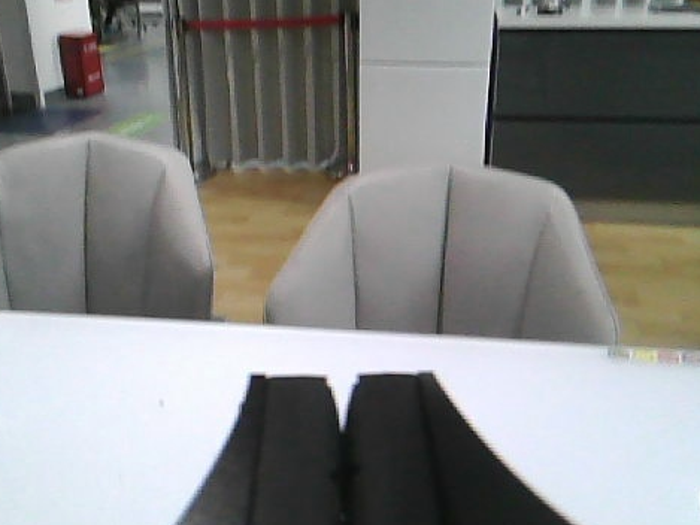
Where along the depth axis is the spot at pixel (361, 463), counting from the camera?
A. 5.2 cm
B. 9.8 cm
B.
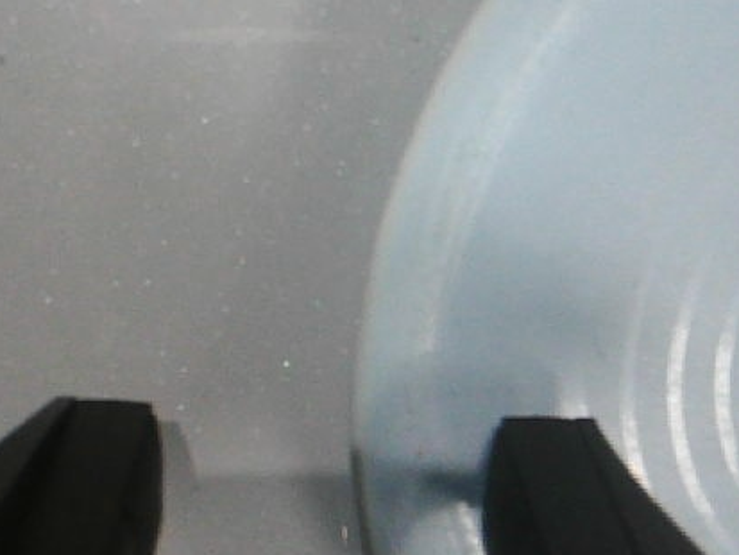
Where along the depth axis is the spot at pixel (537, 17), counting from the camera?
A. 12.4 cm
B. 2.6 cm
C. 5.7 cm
A.
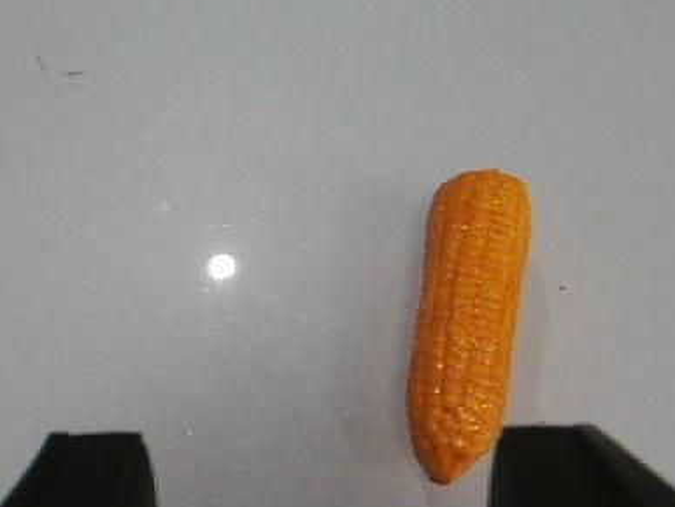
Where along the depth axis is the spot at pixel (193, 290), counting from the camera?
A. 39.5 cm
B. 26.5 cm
A.
